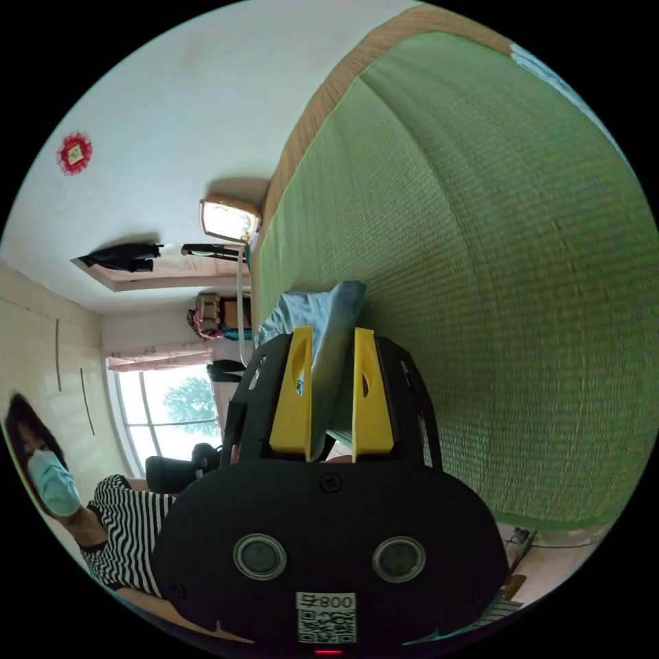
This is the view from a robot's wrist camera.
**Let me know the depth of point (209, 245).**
~51.0in

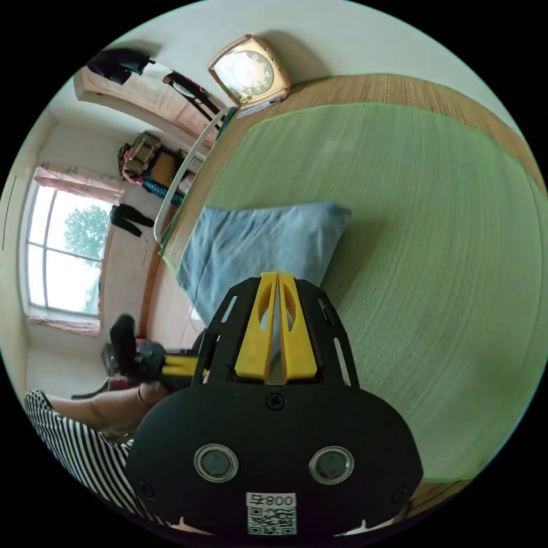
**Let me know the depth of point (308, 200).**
~11.7in

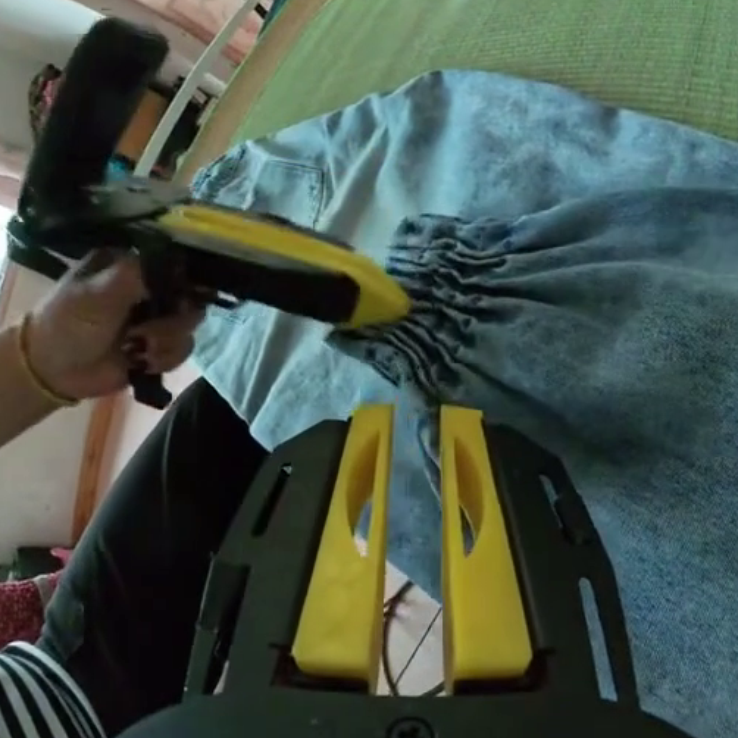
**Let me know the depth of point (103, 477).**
~114.2in

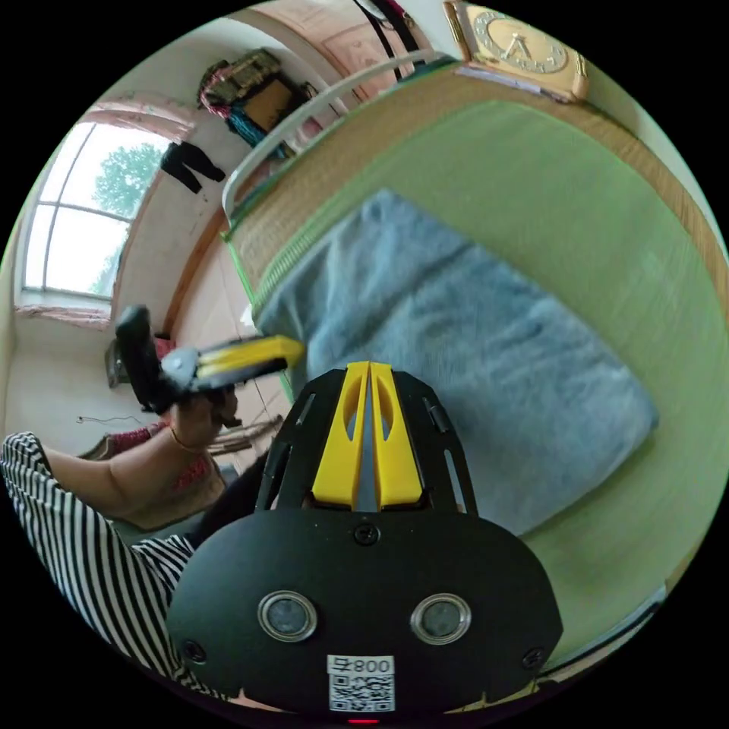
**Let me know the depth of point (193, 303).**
~80.9in

